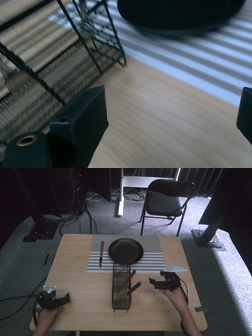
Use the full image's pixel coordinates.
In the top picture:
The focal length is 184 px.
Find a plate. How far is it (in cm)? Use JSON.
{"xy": [182, 6], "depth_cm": 31.5}
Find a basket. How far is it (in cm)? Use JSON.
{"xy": [39, 68], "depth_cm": 28.1}
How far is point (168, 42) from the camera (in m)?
0.279
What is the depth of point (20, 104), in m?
0.245
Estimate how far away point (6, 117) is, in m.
0.236
